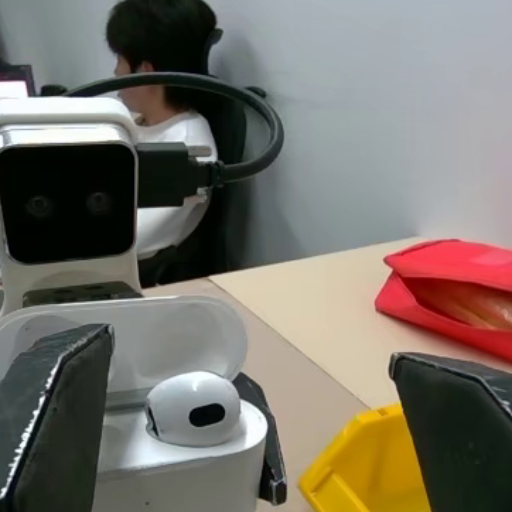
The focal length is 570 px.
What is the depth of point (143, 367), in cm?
14.1
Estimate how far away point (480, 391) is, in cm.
7.4
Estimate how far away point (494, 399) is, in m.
0.072
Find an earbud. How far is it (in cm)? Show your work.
Location: (194, 406)
Edge pixels: (146, 409), (239, 409)
Span in pixels = 239 - 146 = 93 px
Physical span ≈ 2.0 cm
Distance = focal length × physical span / span in pixels = 570 × 2.0 / 93 = 12.3 cm
